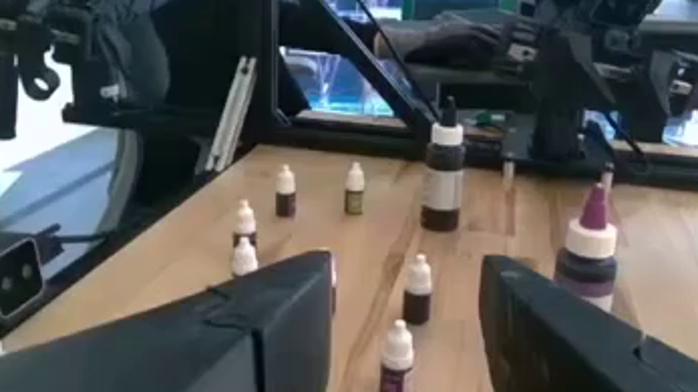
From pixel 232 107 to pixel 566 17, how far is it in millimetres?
382

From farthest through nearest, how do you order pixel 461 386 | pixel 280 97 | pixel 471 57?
pixel 471 57, pixel 280 97, pixel 461 386

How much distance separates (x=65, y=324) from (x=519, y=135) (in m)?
0.576

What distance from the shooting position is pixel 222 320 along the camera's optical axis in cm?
7.5

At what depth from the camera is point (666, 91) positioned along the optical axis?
53.2cm

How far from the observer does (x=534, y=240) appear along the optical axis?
58.9 centimetres

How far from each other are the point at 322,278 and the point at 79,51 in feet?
2.674

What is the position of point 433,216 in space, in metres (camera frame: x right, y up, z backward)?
(0.076, -0.018, -0.593)

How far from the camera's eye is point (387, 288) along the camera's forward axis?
498 millimetres

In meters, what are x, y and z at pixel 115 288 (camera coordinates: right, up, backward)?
(-0.170, -0.067, -0.481)

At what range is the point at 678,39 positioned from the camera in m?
1.006

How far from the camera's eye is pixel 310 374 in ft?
0.277

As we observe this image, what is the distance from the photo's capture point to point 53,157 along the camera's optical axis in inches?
125.50

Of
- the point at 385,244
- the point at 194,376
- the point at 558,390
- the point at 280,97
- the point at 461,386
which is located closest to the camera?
the point at 194,376

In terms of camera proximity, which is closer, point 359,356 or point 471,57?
point 359,356

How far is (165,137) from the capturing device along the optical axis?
87.2cm

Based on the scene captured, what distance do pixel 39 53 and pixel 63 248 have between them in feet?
1.181

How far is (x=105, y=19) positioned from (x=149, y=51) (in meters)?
0.079

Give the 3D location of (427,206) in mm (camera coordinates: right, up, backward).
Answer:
(71, -9, -595)

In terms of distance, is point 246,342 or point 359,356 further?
point 359,356

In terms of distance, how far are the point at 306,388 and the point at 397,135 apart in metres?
0.737

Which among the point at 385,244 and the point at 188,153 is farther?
the point at 188,153

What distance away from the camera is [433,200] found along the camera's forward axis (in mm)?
588
